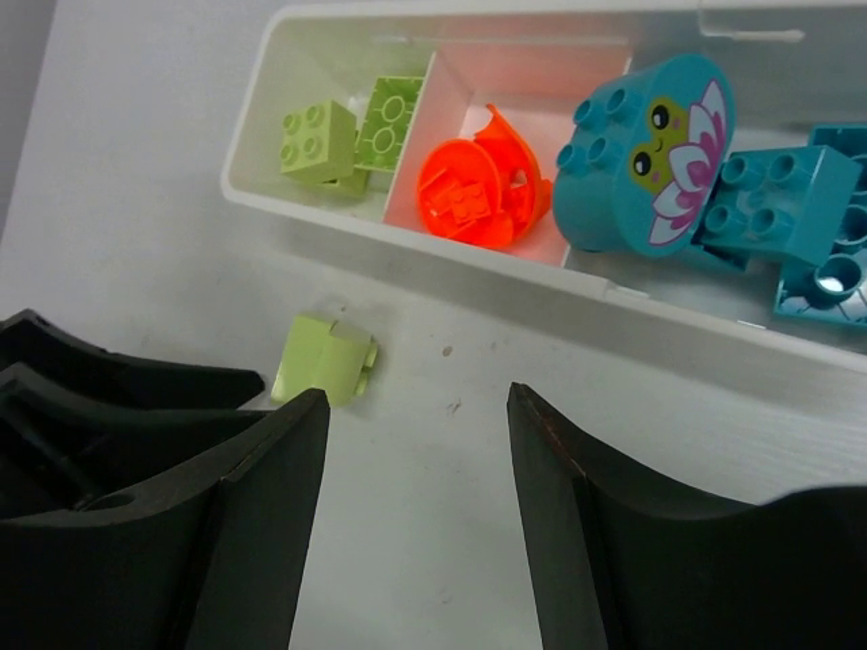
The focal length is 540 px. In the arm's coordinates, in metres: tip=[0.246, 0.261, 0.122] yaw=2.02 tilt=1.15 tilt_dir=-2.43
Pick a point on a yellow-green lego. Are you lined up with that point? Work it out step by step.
Yellow-green lego: at (329, 355)
Where the gripper would land, going straight down: (540, 411)
Gap right in the image ≈ -0.089 m
Gap up in the image ≈ 0.027 m
Image right, in the arm's axes = (cos(yaw), sin(yaw)) = (cos(2.02), sin(2.02)) = (-0.434, 0.901)
Image up, in the arm's axes = (-sin(yaw), cos(yaw)) = (-0.901, -0.434)
Move = gap right · image right + gap up · image up = -0.089 · (-0.434, 0.901) + 0.027 · (-0.901, -0.434) = (0.014, -0.092) m
Goal = tip + move = (0.246, 0.261) + (0.014, -0.092) = (0.260, 0.169) m
Length of the move = √(0.014² + (-0.092)²) = 0.093 m
Lined up (within 0.02 m)? 0.093 ≥ 0.02, so no
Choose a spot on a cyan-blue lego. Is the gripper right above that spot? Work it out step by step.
Cyan-blue lego: at (642, 156)
Where the gripper would land, going straight down: (540, 411)
Gap right in the image ≈ 0.061 m
Gap up in the image ≈ 0.069 m
Image right, in the arm's axes = (cos(yaw), sin(yaw)) = (cos(2.02), sin(2.02)) = (-0.434, 0.901)
Image up, in the arm's axes = (-sin(yaw), cos(yaw)) = (-0.901, -0.434)
Move = gap right · image right + gap up · image up = 0.061 · (-0.434, 0.901) + 0.069 · (-0.901, -0.434) = (-0.089, 0.025) m
Goal = tip + move = (0.246, 0.261) + (-0.089, 0.025) = (0.157, 0.286) m
Length of the move = √((-0.089)² + 0.025²) = 0.092 m
Lined up (within 0.02 m)? 0.092 ≥ 0.02, so no
